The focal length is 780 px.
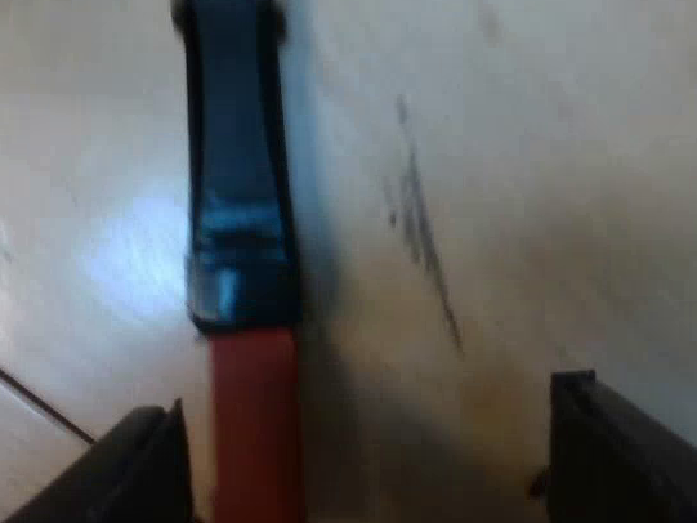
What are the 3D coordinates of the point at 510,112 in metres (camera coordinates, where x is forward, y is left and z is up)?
(0.208, -0.043, 0.039)

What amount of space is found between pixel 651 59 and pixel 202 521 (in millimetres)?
168

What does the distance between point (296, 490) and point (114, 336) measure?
2.30 inches

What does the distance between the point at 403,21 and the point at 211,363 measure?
0.099 metres

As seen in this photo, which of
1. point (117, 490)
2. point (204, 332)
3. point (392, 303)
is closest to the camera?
point (117, 490)

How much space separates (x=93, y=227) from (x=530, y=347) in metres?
0.116

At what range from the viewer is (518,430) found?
0.210 metres

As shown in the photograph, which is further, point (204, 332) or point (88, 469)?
point (204, 332)

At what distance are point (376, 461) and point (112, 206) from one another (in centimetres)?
9.3

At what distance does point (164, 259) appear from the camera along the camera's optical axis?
0.195 m

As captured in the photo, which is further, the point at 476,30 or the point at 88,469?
the point at 476,30

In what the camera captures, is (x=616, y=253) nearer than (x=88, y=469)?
No

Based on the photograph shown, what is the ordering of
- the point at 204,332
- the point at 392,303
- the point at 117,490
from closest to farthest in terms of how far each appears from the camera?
the point at 117,490, the point at 204,332, the point at 392,303

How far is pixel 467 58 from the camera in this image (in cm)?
20.6

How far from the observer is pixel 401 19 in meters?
0.203

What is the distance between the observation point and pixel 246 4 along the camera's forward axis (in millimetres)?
175

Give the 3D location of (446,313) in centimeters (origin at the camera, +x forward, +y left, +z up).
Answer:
(20.7, -2.6, -1.4)

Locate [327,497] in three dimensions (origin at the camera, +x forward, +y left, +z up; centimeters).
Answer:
(20.2, 0.5, -6.1)

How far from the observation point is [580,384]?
4.32 inches

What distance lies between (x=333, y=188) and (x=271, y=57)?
38 millimetres

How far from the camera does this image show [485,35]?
8.14 inches

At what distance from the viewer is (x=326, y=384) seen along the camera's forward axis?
0.662 ft

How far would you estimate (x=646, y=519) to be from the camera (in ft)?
0.277
